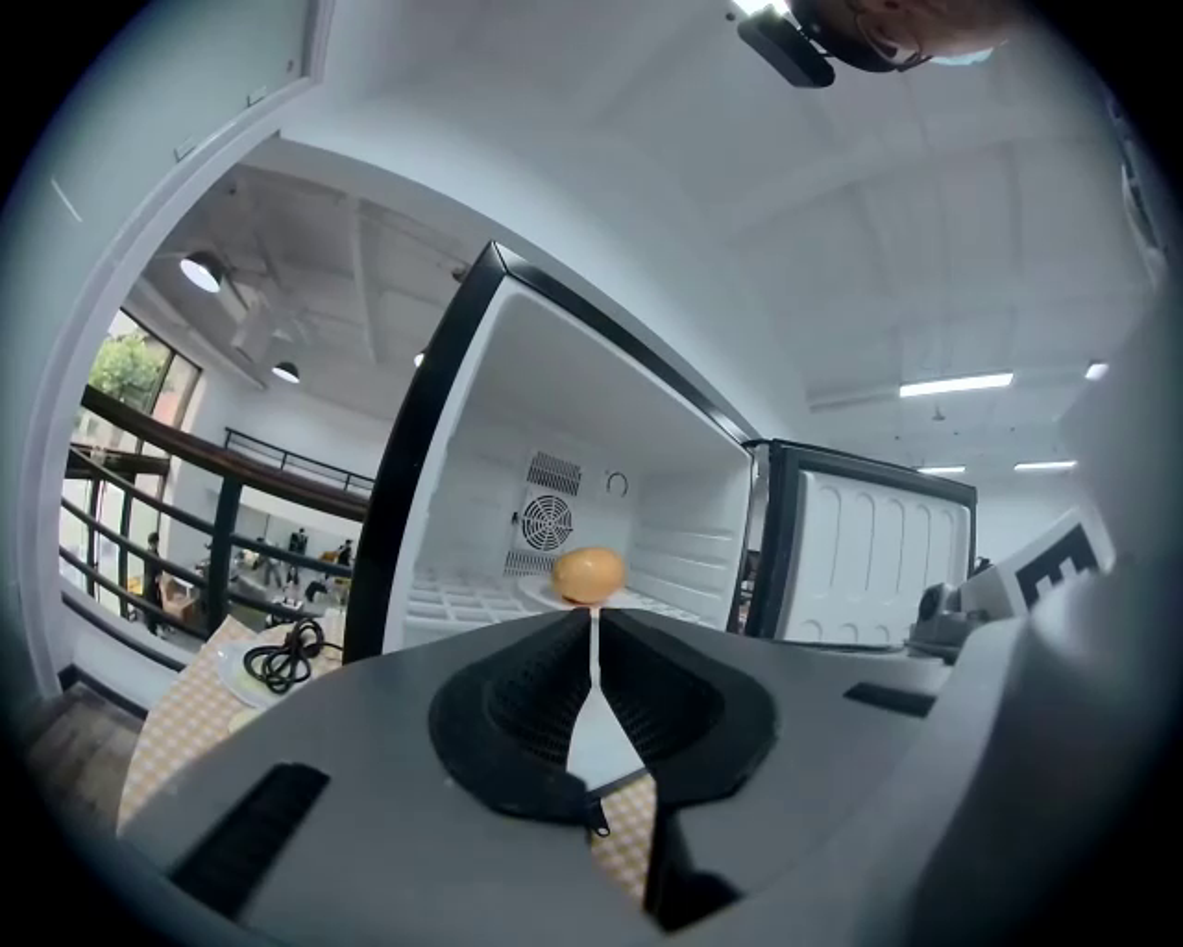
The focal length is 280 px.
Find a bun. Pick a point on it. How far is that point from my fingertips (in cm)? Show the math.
Where the fingertips would meet: pixel (614, 600), depth ~ 11.0 cm
Bun: pixel (588, 576), depth ~ 28.6 cm
Forward = object depth - fingertip depth = 28.6 - 11.0 = 17.6 cm
Right of the fingertips ~ -1.5 cm
Down from the fingertips ~ 5.7 cm
Straight-line distance = sqrt(forward**2 + right**2 + down**2) = sqrt(17.6**2 + (-1.5)**2 + 5.7**2) = 18.6 cm
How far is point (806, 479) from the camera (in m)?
0.325
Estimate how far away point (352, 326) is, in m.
2.100
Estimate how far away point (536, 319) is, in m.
0.192
